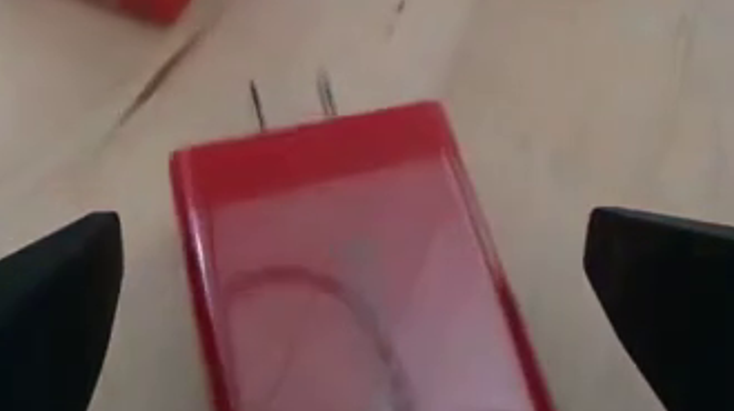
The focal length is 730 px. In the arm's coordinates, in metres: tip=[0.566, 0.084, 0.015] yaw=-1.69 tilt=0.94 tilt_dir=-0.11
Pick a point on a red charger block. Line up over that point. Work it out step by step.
Red charger block: at (383, 409)
Going straight down, the gripper lands at: (366, 245)
Error right in the image ≈ 0.002 m
Error up in the image ≈ -0.024 m
Image right, in the arm's axes = (cos(yaw), sin(yaw)) = (cos(-1.69), sin(-1.69)) = (-0.119, -0.993)
Image up, in the arm's axes = (-sin(yaw), cos(yaw)) = (0.993, -0.119)
Move = error right × image right + error up × image up = 0.002 × (-0.119, -0.993) + (-0.024) × (0.993, -0.119) = (-0.024, 0.001) m
Target = tip + move = (0.566, 0.084) + (-0.024, 0.001) = (0.542, 0.085) m
Length of the move = √((-0.024)² + 0.001²) = 0.024 m
Lined up before the move (within 0.02 m)? 0.024 ≥ 0.02, so no
